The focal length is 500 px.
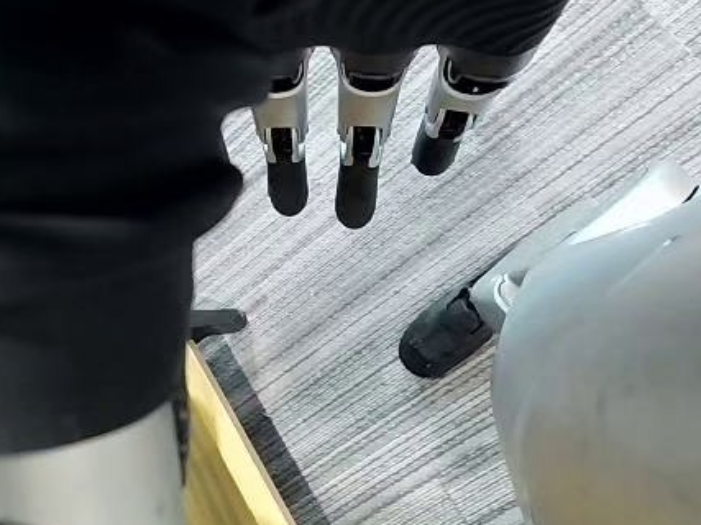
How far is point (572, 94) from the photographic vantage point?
20.08 inches

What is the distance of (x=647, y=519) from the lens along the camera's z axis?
110 millimetres

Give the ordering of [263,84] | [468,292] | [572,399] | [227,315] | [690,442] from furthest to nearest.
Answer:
[227,315]
[468,292]
[572,399]
[690,442]
[263,84]

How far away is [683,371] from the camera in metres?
0.105

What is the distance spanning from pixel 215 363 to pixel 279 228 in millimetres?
190

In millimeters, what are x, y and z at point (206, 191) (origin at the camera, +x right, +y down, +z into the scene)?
(-16, -8, 54)

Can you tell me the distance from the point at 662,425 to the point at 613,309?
0.090 ft

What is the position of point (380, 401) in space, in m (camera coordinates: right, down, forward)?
(0.032, 0.152, 0.561)

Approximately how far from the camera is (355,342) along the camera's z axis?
0.570 meters

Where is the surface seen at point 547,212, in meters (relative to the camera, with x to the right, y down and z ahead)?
(0.199, -0.052, 0.513)

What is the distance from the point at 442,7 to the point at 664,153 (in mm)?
506

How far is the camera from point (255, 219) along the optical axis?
60.9 cm

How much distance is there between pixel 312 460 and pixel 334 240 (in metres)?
0.256

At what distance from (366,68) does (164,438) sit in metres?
0.084

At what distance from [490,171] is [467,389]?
0.230 metres

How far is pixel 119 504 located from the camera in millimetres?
62

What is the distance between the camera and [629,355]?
0.376ft

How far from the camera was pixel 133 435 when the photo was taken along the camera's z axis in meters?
0.061

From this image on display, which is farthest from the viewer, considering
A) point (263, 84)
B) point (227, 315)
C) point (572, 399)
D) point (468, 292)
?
point (227, 315)

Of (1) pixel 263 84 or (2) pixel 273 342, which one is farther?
(2) pixel 273 342

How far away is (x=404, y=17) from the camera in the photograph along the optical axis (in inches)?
2.97

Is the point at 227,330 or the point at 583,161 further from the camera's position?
the point at 227,330
